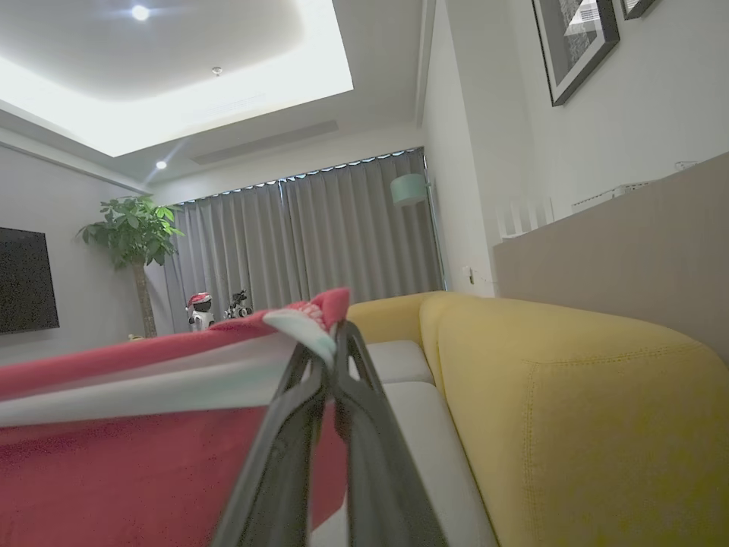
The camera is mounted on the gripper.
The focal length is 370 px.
- the spot at (x=168, y=312) depth from viewpoint: 3.9 metres.
- the spot at (x=612, y=317) depth (from camera): 0.7 metres.
- the yellow backrest at pixel (x=562, y=395) distance from lens: 0.5 metres.
- camera-nearest of the spot at (x=718, y=327) and the spot at (x=342, y=172): The spot at (x=718, y=327).
